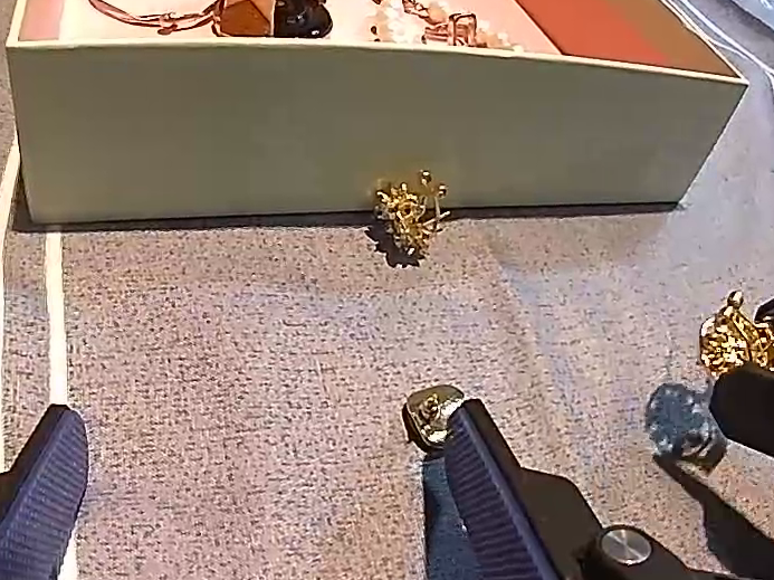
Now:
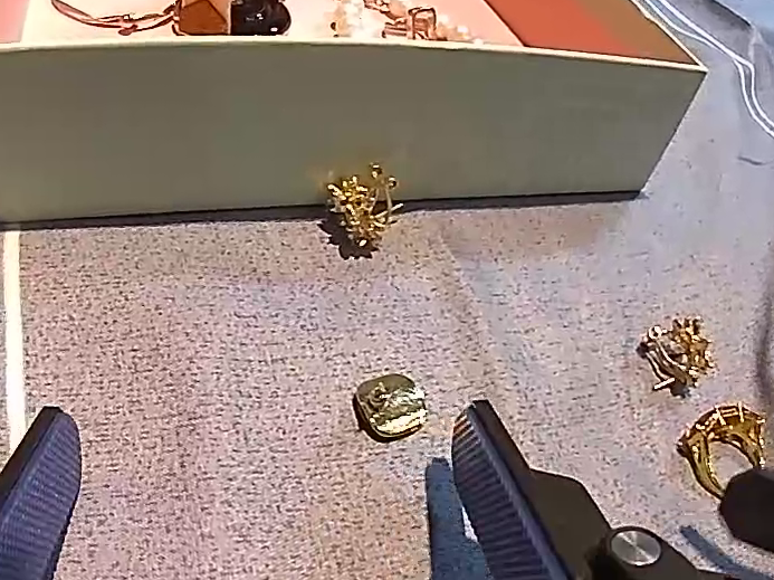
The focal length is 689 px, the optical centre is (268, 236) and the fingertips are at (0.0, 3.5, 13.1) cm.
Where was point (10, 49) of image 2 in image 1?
[55, 46]
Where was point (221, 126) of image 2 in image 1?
[271, 130]
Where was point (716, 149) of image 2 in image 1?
[752, 161]
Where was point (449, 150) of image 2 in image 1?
[494, 158]
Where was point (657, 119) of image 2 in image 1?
[696, 130]
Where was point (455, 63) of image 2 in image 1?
[497, 70]
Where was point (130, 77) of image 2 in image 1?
[175, 77]
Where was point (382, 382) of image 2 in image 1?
[432, 393]
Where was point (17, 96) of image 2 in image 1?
[62, 94]
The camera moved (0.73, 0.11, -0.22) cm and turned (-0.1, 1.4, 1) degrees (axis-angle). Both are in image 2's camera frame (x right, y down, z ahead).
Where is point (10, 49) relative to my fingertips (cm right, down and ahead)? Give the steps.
In image 1: (55, 46)
Lens distortion: too large to triangulate
Depth by eye ≈ 12.7 cm
Right of the camera ≈ -5.2 cm
Down from the camera ≈ -3.7 cm
Offset = (right, down, depth) − fingertips = (-5.2, -3.7, 12.7) − (0.0, 3.5, 13.1) = (-5.2, -7.2, -0.4) cm
If I closed now, would that point be between the fingertips? no
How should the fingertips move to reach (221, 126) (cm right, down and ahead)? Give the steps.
In image 1: (271, 130)
Lens distortion: small
Without the rotation = (271, 130) rotated by (0.1, -1.4, -1) degrees = (252, 129)
Parallax in x = 252 − 221 = 31 px
Pixels from centre = 252 − 268 = -16 px
Depth = (focal length × move right − pixels from centre × move ahead) ÷ parallax = (689 × 0.73 − (-16) × (-0.22)) ÷ 31 = (502.97 − 3.52) ÷ 31 = 499.45 ÷ 31 = 16.1 cm
Right of the camera = (x − centre x) × depth ÷ focal length = (221 − 268) × 16.1 ÷ 689 = -1.1 cm
Down from the camera = (y − centre y) × depth ÷ focal length = (126 − 236) × 16.1 ÷ 689 = -2.6 cm
Offset = (right, down, depth) − fingertips = (-1.1, -2.6, 16.1) − (0.0, 3.5, 13.1) = (-1.1, -6.1, 3.0) cm
If I closed now, would that point be between the fingertips? no
